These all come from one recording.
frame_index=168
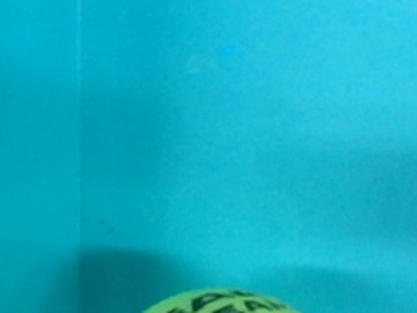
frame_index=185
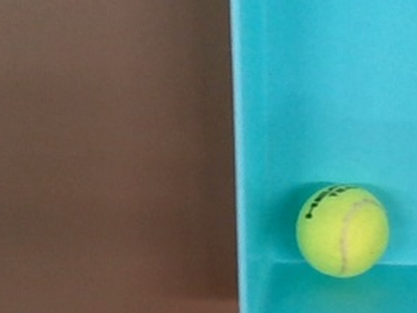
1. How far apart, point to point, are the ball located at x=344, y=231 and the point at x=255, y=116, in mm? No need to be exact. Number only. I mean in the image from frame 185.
98
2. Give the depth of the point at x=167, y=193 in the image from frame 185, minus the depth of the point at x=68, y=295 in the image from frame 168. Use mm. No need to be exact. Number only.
288
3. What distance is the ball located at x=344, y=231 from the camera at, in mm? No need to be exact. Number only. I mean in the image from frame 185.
412
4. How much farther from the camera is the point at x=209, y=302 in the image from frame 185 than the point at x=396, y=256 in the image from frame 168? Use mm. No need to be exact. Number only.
305
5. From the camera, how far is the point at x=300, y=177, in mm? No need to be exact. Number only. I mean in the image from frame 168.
199
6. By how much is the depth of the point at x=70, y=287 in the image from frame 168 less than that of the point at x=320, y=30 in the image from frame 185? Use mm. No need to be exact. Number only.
238
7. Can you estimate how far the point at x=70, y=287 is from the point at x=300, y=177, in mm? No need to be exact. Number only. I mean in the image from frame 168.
83
